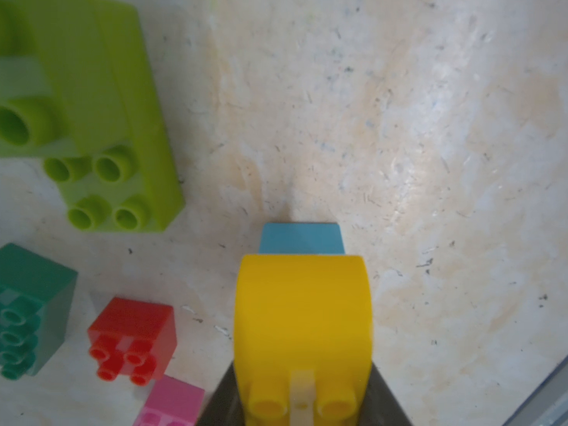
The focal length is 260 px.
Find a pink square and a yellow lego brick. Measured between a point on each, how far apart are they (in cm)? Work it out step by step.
Pink square: at (176, 399), depth ≈ 15.7 cm
Yellow lego brick: at (302, 307), depth ≈ 6.3 cm
Offset in the image plane ≈ 11.4 cm
Depth offset = 15.7 - 6.3 = 9.4 cm
Distance = √(offset in the image plane² + depth offset²) = √(11.4² + 9.4²) = 14.8 cm
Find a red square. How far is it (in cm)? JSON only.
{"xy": [132, 331], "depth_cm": 11.9}
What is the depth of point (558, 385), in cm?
15.1
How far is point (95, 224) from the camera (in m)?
0.082
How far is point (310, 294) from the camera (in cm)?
6.4
